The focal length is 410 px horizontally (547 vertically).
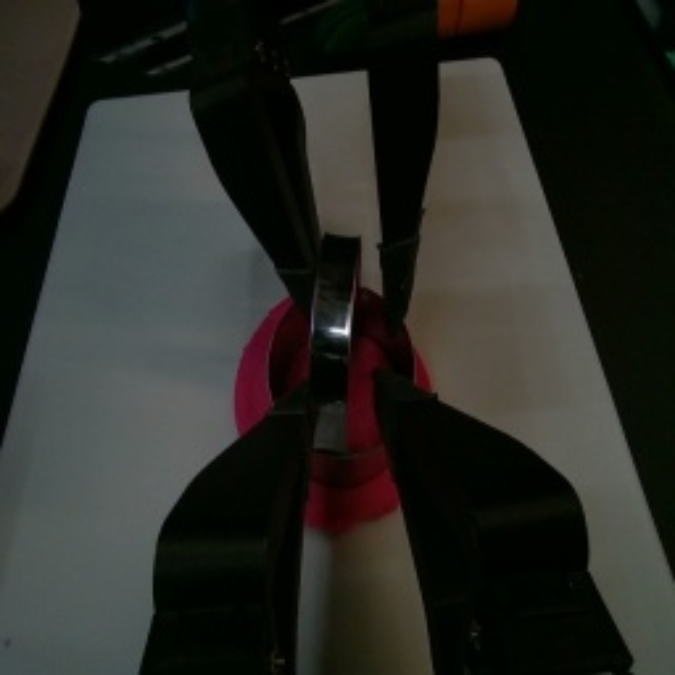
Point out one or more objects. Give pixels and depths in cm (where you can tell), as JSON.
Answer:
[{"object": "cutter", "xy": [333, 304], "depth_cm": 12.1}, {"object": "dough", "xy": [254, 383]}]

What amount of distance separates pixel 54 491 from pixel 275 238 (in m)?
0.12

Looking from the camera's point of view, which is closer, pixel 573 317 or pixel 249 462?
pixel 249 462

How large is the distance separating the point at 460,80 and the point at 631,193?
10.3 cm

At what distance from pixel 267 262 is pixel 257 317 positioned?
0.075ft

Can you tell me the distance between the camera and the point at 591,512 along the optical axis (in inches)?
6.24

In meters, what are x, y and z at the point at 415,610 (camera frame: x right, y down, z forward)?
(0.027, 0.072, 0.147)

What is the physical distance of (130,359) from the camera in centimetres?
18.3

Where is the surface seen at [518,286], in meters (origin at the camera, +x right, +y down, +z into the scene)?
(0.084, -0.020, 0.193)

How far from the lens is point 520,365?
0.18 m

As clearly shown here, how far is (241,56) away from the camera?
11.4cm

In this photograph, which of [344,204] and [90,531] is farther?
[344,204]

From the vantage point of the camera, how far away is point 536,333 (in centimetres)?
18.5

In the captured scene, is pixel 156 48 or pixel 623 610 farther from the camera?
pixel 156 48

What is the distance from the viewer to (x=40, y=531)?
15.9 cm

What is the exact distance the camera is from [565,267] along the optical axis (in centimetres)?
19.6

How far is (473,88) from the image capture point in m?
0.24

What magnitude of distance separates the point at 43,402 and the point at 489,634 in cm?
18.8
